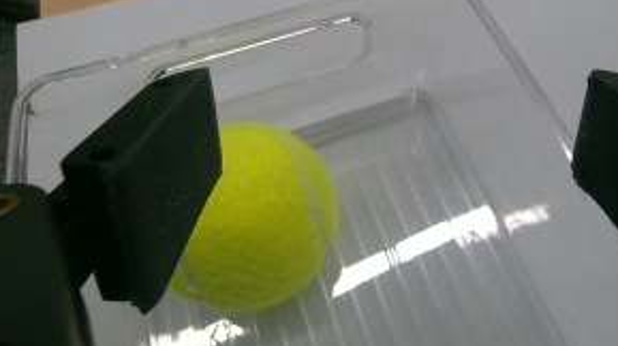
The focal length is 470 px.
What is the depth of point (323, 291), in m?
0.19
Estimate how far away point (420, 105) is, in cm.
23.4
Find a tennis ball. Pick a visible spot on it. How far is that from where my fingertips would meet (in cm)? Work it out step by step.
Where the fingertips would meet: pixel (388, 116), depth: about 10.8 cm
Tennis ball: pixel (266, 229), depth: about 14.3 cm
Ahead = object depth - fingertip depth = 14.3 - 10.8 = 3.5 cm
Right of the fingertips: about -3.6 cm
Down from the fingertips: about 3.3 cm
Distance = sqrt(ahead^2 + right^2 + down^2) = sqrt(3.5^2 + (-3.6)^2 + 3.3^2) = 6.0 cm
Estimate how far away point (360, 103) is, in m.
0.23
